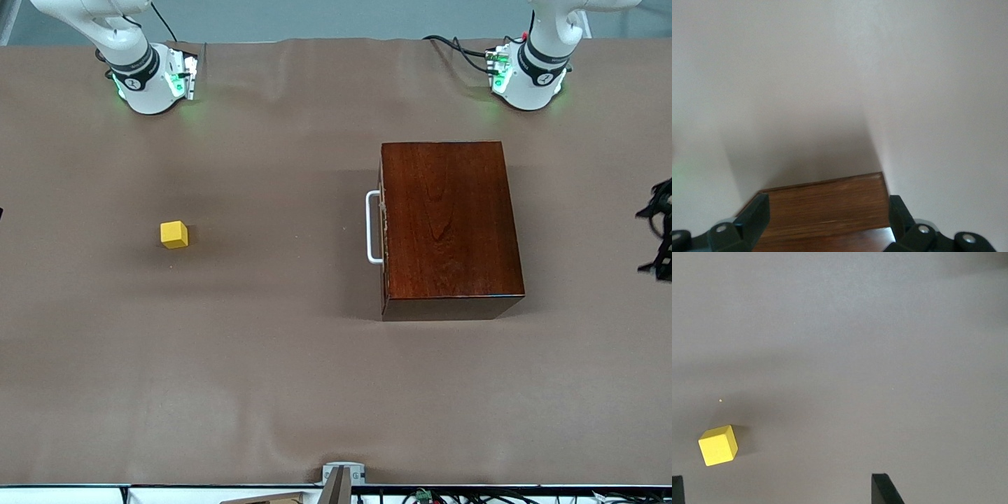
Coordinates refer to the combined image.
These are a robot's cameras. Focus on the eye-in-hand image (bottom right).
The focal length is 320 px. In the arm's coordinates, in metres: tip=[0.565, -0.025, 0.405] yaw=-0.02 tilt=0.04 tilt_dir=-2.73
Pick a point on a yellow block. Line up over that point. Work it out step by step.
Yellow block: pixel (716, 445)
Where the gripper would land: (798, 368)
Offset right in the picture ≈ -0.138 m
Offset up in the picture ≈ -0.122 m
Picture right, in the arm's axes = (cos(yaw), sin(yaw)) = (cos(-0.02), sin(-0.02)) = (1.000, -0.020)
Picture up, in the arm's axes = (-sin(yaw), cos(yaw)) = (0.020, 1.000)
Move = offset right · picture right + offset up · picture up = -0.138 · (1.000, -0.020) + (-0.122) · (0.020, 1.000) = (-0.140, -0.119) m
New position = tip + move = (0.565, -0.025) + (-0.140, -0.119) = (0.425, -0.144) m
Length of the move = √((-0.140)² + (-0.119)²) = 0.184 m
Lined up already (within 0.02 m)? 0.184 ≥ 0.02, so no
